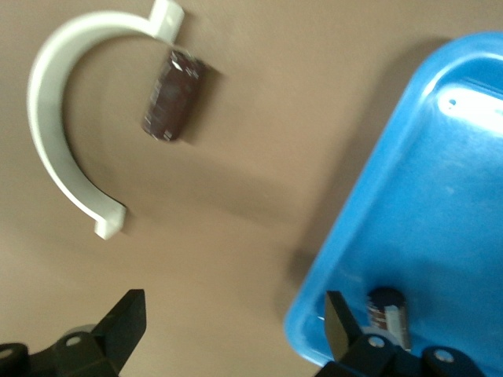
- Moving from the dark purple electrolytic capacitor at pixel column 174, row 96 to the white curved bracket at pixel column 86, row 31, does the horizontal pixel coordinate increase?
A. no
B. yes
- A
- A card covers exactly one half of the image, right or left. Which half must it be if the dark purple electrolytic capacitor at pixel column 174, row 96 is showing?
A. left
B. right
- B
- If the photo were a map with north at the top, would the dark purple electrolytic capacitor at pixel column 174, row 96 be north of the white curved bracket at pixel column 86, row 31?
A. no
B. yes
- A
